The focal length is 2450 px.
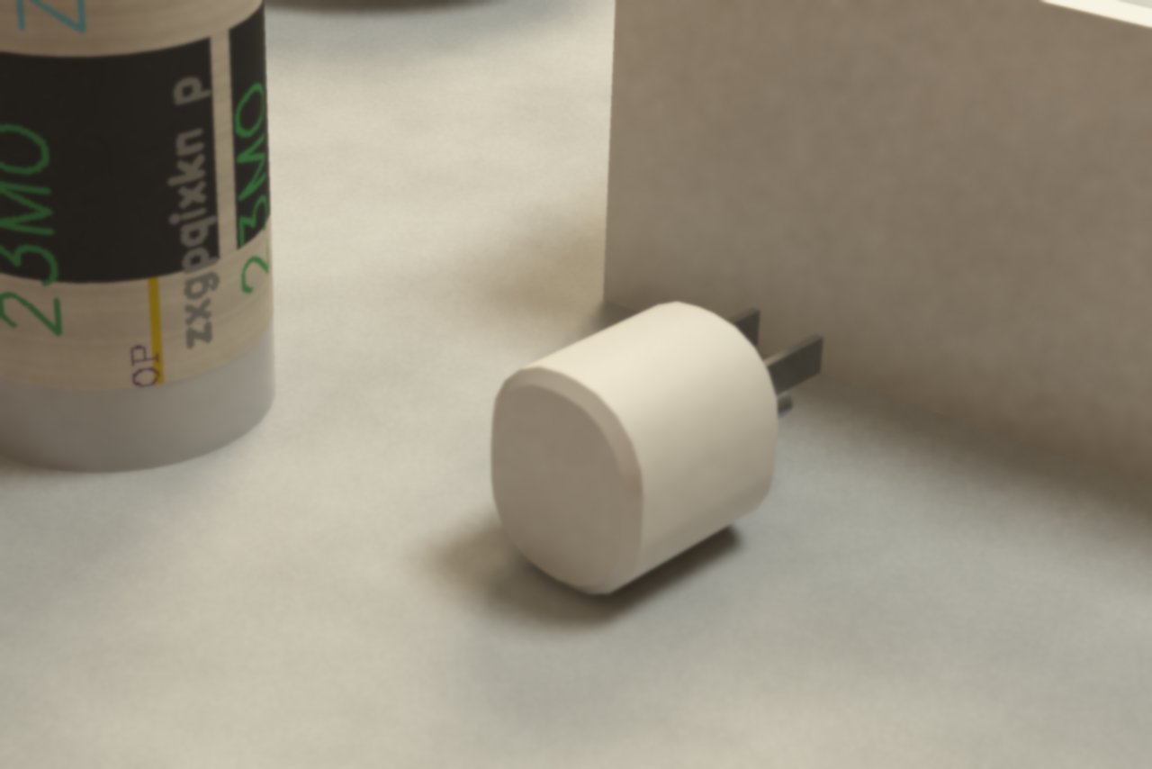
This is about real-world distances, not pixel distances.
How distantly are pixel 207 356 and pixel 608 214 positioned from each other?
87 mm

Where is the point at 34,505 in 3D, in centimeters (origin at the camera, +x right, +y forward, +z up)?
(-8.4, 37.8, -1.9)

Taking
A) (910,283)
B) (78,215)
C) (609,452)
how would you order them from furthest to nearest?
(910,283)
(78,215)
(609,452)

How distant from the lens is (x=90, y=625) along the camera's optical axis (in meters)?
0.350

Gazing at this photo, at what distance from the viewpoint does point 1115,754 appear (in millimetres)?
331

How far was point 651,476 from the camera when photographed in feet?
1.132

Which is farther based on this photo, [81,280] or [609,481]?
[81,280]

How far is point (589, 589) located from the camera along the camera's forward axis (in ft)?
1.174

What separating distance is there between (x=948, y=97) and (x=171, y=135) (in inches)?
4.80

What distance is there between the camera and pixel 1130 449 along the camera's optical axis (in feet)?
1.293

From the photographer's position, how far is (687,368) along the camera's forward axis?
354 millimetres

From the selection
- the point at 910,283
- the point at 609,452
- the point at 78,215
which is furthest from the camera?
the point at 910,283

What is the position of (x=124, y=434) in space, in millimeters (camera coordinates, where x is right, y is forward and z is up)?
(-71, 385, -8)

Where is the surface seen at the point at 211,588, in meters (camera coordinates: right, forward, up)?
(-0.053, 0.360, -0.030)

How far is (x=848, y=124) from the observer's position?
0.402 metres

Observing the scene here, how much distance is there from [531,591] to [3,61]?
4.29 inches

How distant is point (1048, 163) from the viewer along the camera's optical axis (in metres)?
0.383

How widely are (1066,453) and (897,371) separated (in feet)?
0.105

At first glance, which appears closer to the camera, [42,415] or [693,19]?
[42,415]

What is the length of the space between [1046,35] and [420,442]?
118 mm

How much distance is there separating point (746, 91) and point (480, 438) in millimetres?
74

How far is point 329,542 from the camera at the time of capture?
372 mm

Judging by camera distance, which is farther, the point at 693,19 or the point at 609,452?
the point at 693,19
